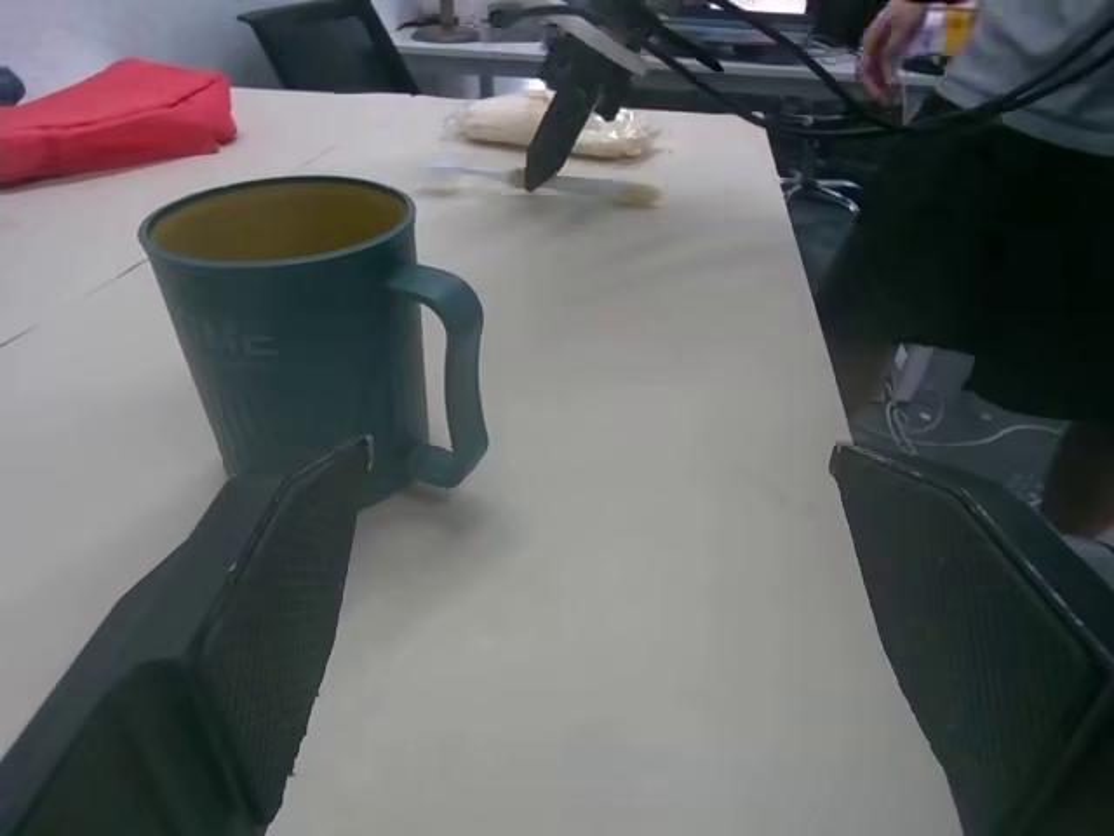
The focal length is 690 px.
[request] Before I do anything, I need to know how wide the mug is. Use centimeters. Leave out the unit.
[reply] 9.0
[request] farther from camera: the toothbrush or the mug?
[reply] toothbrush
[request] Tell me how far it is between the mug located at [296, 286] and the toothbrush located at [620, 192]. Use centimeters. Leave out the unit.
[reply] 39.2
